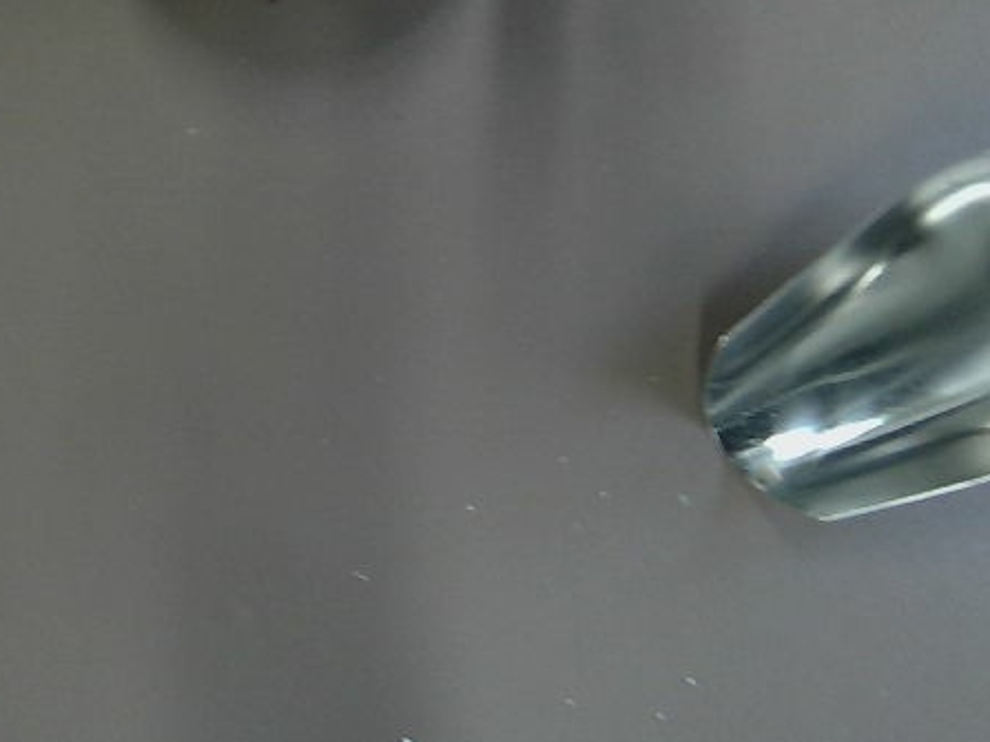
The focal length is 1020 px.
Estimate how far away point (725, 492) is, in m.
0.357
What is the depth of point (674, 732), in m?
0.353
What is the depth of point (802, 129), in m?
0.363
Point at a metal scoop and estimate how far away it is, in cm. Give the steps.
Pixel: (902, 342)
Edge pixels: (869, 223), (942, 492)
Span in pixels = √((942 − 869)² + (492 − 223)²) = 279 px
True span ≈ 9.3 cm
Depth = focal length × true span ÷ span in pixels = 1020 × 9.3 ÷ 279 = 34.0 cm
